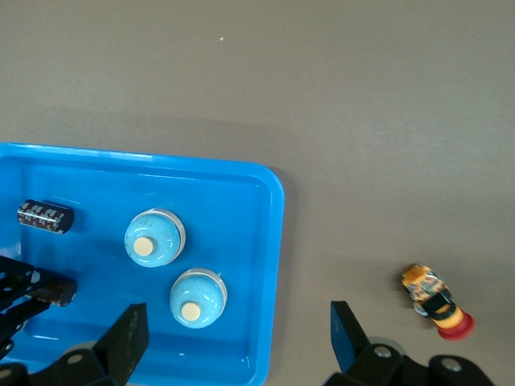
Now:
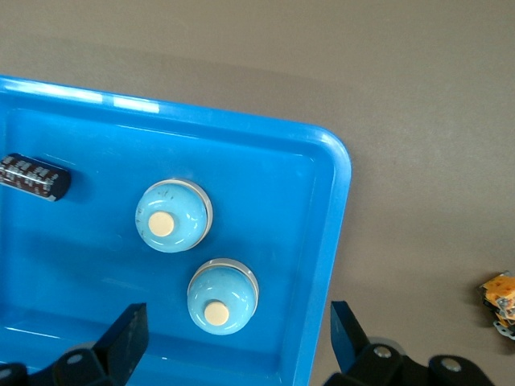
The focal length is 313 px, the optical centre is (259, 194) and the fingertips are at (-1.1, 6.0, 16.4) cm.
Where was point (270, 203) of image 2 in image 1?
[229, 222]
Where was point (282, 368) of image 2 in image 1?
[250, 353]
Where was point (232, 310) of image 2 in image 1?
[203, 308]
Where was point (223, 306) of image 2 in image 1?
[195, 306]
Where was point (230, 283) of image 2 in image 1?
[201, 287]
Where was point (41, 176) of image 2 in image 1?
[51, 216]
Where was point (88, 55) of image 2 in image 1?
[80, 119]
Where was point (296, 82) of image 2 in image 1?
[240, 128]
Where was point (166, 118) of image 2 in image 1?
[142, 166]
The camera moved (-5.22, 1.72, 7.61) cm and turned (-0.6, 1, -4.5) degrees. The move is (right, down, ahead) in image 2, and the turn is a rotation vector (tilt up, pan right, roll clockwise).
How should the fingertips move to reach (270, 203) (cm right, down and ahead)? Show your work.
Match in image 1: (229, 222)
Lens distortion: small
With the camera's turn undone = (229, 222) rotated by (0.6, -1, 4.5) degrees = (222, 216)
Disparity in x = 222 - 270 = -48 px
Pixels from centre = 222 - 259 = -37 px
Depth = (focal length * move right - pixels from centre * move ahead) / disparity = (313 * (-5.22) - (-37) * 7.61) / (-48) = (-1633.86 - (-281.57)) / (-48) = -1352.29 / (-48) = 28.2 cm
Right of the camera = (x - centre x) * depth / focal length = (270 - 259) * 28.2 / 313 = 1.0 cm
Down from the camera = (y - centre y) * depth / focal length = (203 - 194) * 28.2 / 313 = 0.8 cm
Offset = (right, down, depth) - fingertips = (1.0, 0.8, 28.2) - (-1.1, 6.0, 16.4) = (2.1, -5.2, 11.8) cm
Between the fingers? no
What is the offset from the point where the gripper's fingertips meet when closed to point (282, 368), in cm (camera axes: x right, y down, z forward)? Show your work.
Match in image 1: (250, 353)
Lens distortion: small
With the camera's turn undone = (250, 353) rotated by (0.6, -1, 4.5) degrees = (232, 348)
Disparity in x = 232 - 282 = -50 px
Pixels from centre = 232 - 259 = -27 px
Depth = (focal length * move right - pixels from centre * move ahead) / disparity = (313 * (-5.22) - (-27) * 7.61) / (-50) = (-1633.86 - (-205.47)) / (-50) = -1428.39 / (-50) = 28.6 cm
Right of the camera ≈ 2.1 cm
Down from the camera ≈ 16.1 cm
Offset = (right, down, depth) - fingertips = (2.1, 16.1, 28.6) - (-1.1, 6.0, 16.4) = (3.2, 10.1, 12.2) cm
Between the fingers? no
